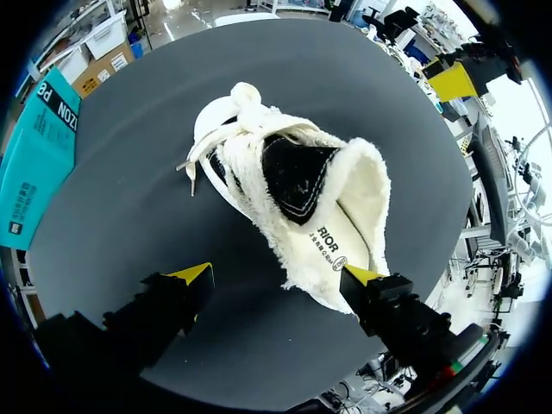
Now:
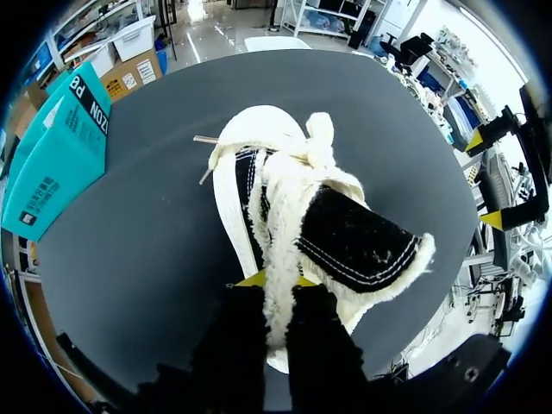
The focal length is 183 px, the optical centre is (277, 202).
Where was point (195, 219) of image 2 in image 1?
[156, 193]
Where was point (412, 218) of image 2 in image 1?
[399, 179]
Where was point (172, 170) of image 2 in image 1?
[135, 149]
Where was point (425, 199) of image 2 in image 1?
[413, 159]
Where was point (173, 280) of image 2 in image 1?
[140, 260]
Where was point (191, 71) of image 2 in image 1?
[156, 54]
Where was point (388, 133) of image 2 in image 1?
[365, 91]
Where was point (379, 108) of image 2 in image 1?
[355, 68]
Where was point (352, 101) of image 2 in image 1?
[323, 62]
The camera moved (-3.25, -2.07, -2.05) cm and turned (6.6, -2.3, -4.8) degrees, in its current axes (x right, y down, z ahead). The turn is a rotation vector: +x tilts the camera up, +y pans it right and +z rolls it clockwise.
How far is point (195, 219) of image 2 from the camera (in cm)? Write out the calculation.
In image 1: (156, 193)
Lens distortion: too large to triangulate
Estimated depth ≈ 20.0 cm
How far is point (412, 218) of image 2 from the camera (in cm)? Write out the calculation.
In image 1: (399, 179)
Lens distortion: too large to triangulate
Estimated depth ≈ 24.6 cm
